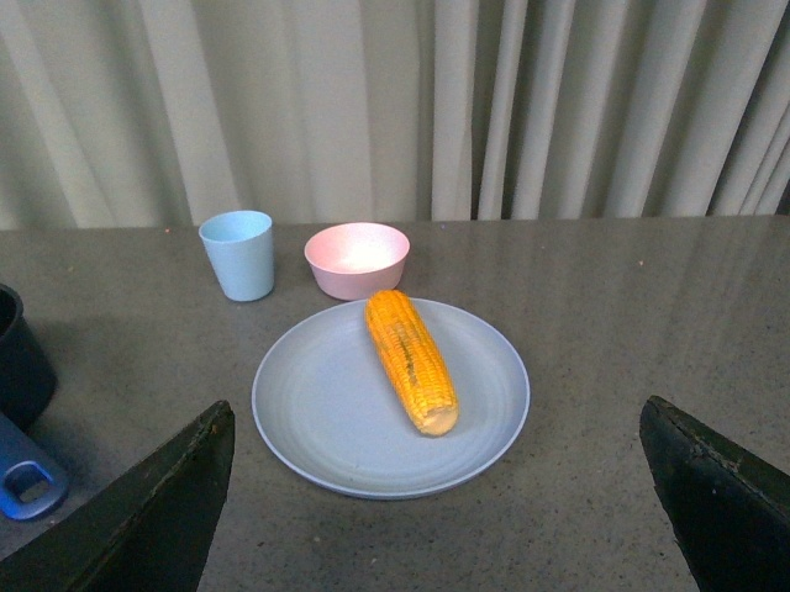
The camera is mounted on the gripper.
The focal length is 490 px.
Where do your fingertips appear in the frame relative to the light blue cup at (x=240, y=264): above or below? below
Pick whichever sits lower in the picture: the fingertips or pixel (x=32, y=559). pixel (x=32, y=559)
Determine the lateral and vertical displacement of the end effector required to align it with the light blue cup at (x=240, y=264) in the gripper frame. left by 0.171 meters, down by 0.153 meters
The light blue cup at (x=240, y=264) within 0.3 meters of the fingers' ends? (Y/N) N
